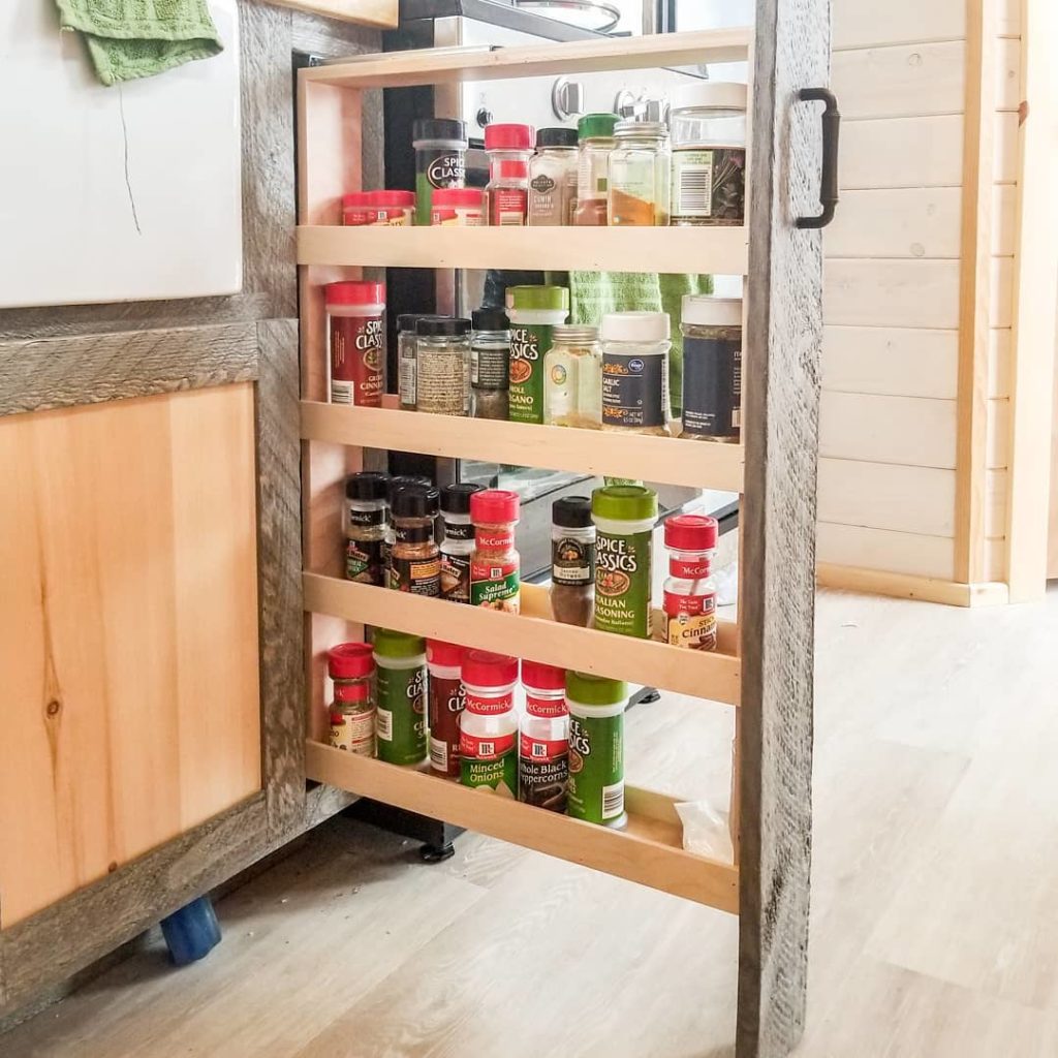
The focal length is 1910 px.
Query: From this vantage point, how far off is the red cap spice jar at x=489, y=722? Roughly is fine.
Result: About 178 cm.
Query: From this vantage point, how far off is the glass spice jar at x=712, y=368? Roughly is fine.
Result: About 159 cm.
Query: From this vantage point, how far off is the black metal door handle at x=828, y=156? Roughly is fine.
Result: About 153 cm.
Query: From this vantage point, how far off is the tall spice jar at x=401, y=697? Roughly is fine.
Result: About 184 cm.
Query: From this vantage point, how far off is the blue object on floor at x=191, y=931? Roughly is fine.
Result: About 177 cm.
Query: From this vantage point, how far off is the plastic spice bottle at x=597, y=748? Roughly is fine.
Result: About 171 cm.
